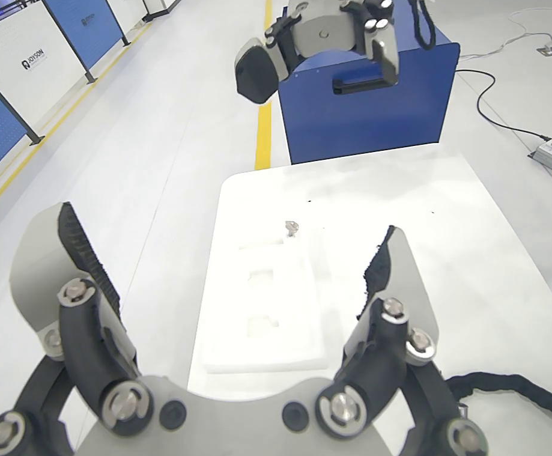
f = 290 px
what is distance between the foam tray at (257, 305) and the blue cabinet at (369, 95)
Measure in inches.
Roughly 22.2 inches in a straight line.
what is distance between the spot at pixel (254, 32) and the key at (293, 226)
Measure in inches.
Roughly 141.1 inches in a straight line.
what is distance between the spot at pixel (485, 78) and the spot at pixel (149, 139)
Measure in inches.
Roughly 95.8 inches in a straight line.
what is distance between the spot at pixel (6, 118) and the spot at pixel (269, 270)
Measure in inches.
Roughly 132.4 inches in a straight line.
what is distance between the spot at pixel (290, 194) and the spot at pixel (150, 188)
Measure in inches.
Roughly 56.4 inches in a straight line.
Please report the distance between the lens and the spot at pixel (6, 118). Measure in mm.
Roughly 2350 millimeters from the viewpoint.
